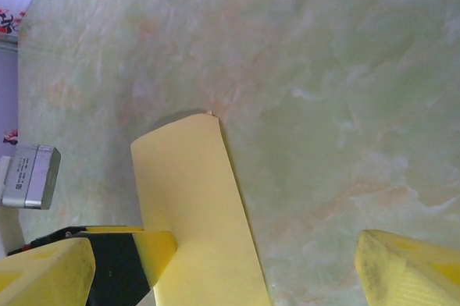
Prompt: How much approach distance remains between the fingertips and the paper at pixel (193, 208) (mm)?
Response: 115 millimeters

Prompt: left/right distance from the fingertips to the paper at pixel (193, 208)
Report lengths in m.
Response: Left by 0.020 meters

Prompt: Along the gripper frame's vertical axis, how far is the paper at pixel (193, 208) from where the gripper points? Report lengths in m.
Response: Down by 0.079 meters

